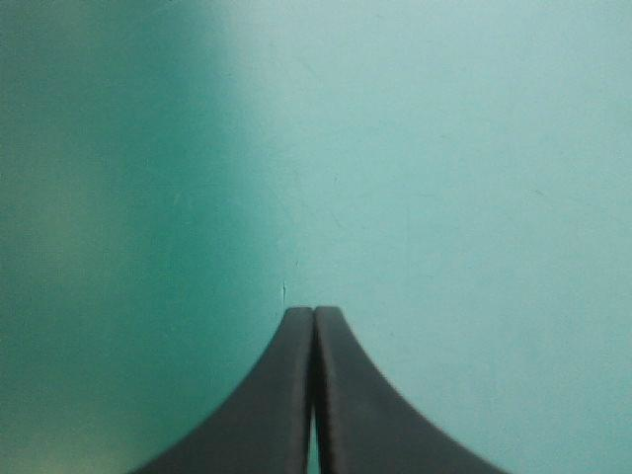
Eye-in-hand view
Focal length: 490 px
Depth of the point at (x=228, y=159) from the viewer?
10.6 inches
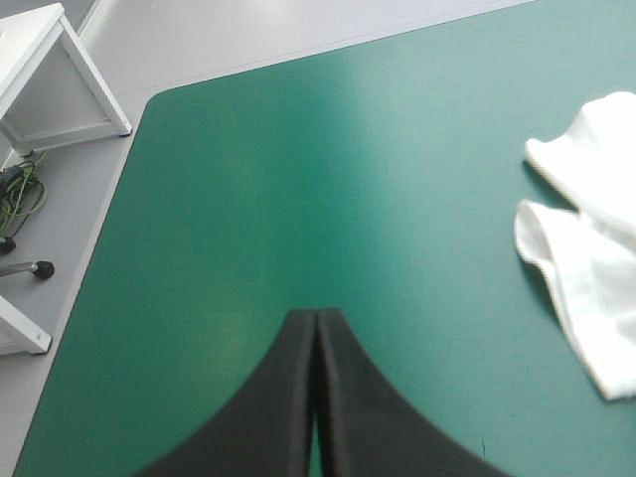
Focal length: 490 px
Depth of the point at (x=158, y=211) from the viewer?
21.4 inches
